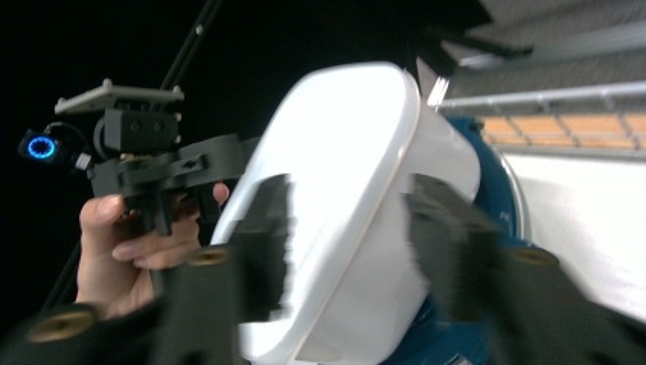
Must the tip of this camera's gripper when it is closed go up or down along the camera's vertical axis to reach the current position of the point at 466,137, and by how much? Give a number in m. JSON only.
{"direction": "up", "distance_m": 0.029}

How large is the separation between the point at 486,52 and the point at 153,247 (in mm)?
1548

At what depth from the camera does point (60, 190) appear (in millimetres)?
1019

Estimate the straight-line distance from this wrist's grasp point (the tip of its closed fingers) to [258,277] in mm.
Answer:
46

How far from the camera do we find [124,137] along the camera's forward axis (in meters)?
0.25

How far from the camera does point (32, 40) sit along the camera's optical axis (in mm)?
928

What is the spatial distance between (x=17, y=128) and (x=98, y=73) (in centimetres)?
26.6

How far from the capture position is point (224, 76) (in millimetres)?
1158

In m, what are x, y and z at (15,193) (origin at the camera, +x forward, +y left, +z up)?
(0.966, 0.899, -0.035)

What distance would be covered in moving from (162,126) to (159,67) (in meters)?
0.96

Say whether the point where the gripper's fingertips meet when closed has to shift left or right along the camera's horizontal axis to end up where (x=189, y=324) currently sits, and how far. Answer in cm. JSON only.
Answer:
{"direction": "left", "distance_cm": 3.1}

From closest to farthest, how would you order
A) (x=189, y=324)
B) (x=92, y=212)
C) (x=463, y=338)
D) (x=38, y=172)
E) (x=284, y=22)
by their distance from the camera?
1. (x=189, y=324)
2. (x=463, y=338)
3. (x=92, y=212)
4. (x=38, y=172)
5. (x=284, y=22)

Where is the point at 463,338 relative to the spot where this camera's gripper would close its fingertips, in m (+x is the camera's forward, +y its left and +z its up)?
(0.019, -0.048, -0.056)

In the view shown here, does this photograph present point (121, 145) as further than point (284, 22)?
No

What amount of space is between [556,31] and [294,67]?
1.01 m

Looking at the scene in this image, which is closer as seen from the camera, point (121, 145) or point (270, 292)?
point (270, 292)

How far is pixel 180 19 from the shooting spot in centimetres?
109.0

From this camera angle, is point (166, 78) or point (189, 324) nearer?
point (189, 324)

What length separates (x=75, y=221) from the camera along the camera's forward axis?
41.41 inches

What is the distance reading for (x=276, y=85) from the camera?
125.2 centimetres

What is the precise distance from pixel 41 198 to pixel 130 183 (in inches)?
42.14

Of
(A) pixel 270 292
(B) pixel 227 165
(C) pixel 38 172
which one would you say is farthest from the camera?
(C) pixel 38 172

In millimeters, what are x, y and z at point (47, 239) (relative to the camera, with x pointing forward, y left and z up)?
(1031, 862, -181)

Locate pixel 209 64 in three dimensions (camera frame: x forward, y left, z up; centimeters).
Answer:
(113.0, 38.6, 40.3)

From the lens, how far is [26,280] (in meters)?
1.03

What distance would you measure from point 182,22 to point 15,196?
733 mm

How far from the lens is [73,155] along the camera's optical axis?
95.9 cm
